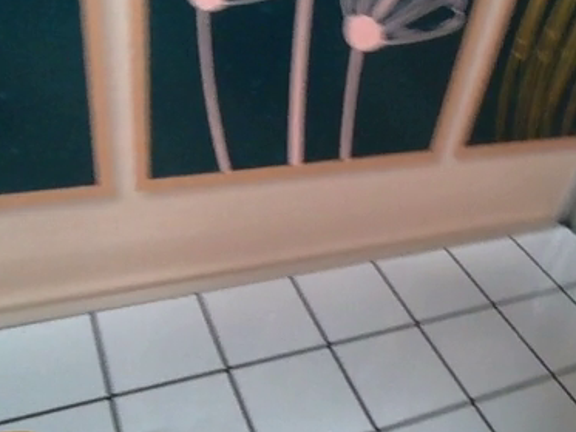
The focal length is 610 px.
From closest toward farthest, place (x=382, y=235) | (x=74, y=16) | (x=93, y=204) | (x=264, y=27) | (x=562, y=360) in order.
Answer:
(x=74, y=16), (x=264, y=27), (x=93, y=204), (x=562, y=360), (x=382, y=235)

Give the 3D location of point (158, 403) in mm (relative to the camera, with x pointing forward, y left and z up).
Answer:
(503, 106, -154)

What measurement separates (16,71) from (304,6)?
9.03 inches

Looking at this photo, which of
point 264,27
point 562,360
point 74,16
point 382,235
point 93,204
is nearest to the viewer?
point 74,16

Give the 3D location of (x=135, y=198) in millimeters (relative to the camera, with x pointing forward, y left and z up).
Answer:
(567, 138, 16)

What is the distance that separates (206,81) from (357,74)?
0.14 m

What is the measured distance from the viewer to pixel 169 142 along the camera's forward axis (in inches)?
21.50

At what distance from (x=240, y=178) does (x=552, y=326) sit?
0.36 meters

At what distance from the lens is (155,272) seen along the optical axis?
2.052ft

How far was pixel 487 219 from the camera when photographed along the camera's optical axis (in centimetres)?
78.4

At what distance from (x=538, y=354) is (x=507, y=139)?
254mm

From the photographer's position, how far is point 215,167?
578 mm

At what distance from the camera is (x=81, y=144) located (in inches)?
20.34

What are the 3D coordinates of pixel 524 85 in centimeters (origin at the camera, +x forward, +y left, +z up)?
(66.2, -26.1, 14.4)

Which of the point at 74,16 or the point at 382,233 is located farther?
the point at 382,233

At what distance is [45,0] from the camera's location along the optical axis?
0.44 meters

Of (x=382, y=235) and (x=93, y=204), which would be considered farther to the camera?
(x=382, y=235)

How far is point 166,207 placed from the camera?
0.58 metres

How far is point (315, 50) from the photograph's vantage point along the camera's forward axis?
0.54m

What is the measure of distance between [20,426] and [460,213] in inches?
20.97

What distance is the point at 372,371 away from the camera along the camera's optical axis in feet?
1.82

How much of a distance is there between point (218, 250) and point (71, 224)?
0.491 ft

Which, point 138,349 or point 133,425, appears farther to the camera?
point 138,349
